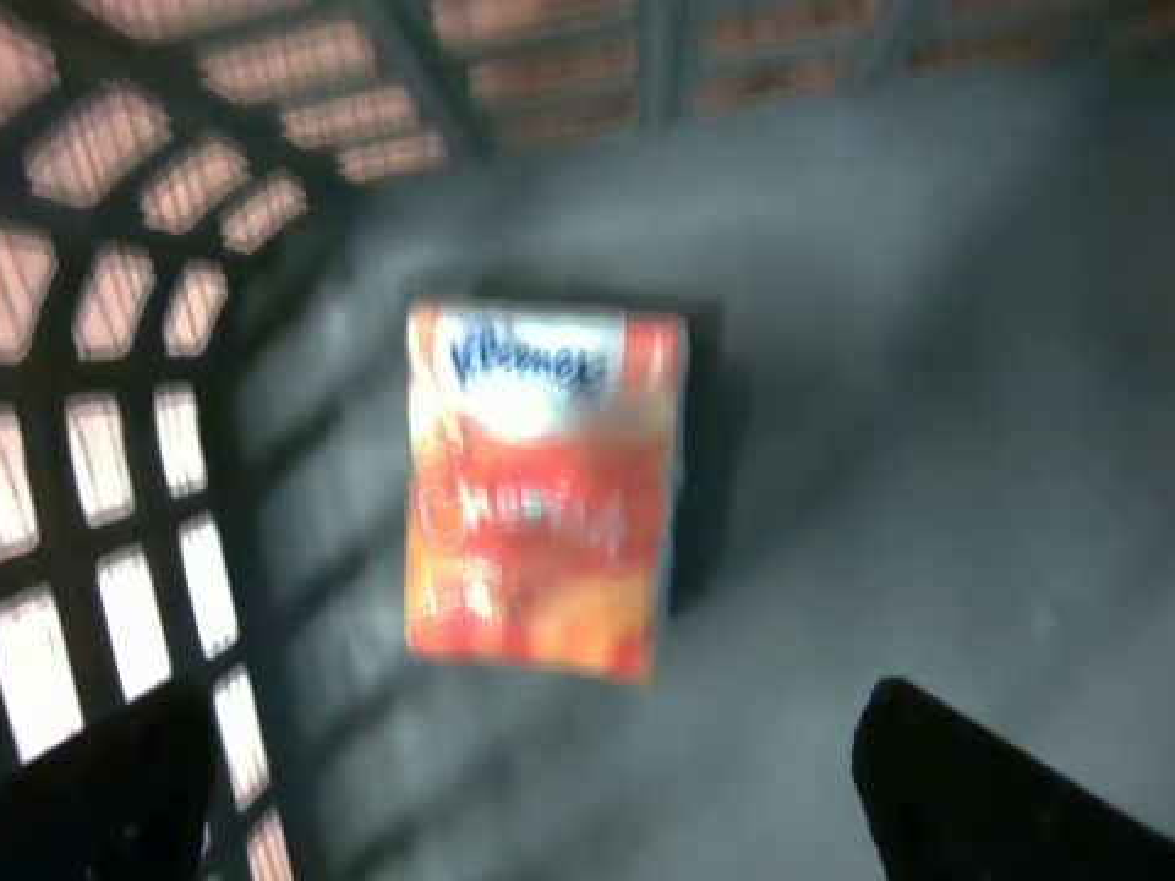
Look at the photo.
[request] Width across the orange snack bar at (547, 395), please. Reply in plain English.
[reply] I'd estimate 5 centimetres.
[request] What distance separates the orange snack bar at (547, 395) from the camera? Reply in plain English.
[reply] I'd estimate 15 centimetres.
